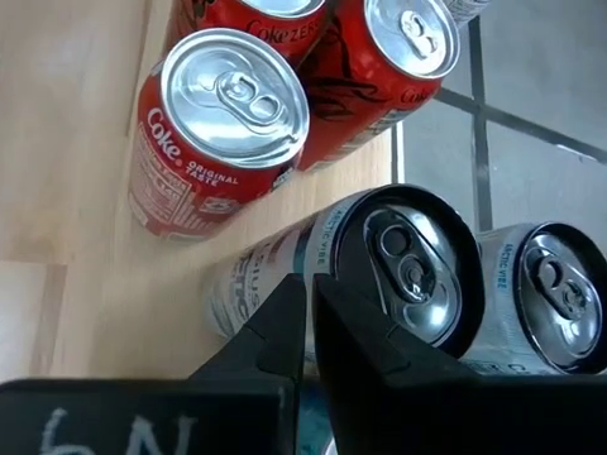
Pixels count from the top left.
Estimate the distance between the camera and the point at (62, 119).
A. 27 centimeters
B. 47 centimeters
A
Estimate the distance between the camera and the point at (56, 312).
A. 52 centimeters
B. 25 centimeters
B
Estimate the distance between the camera and the point at (450, 221).
A. 27 centimeters
B. 6 centimeters
C. 13 centimeters
C
Estimate the distance between the camera and the point at (55, 196).
A. 26 centimeters
B. 13 centimeters
A
Estimate the distance between the camera and the point at (478, 314).
A. 69 centimeters
B. 39 centimeters
C. 12 centimeters
D. 22 centimeters
C
Estimate the distance between the camera and the point at (458, 135).
A. 102 centimeters
B. 37 centimeters
C. 170 centimeters
D. 62 centimeters
C
What's the depth to the point at (340, 114)?
A. 37 centimeters
B. 21 centimeters
C. 63 centimeters
B
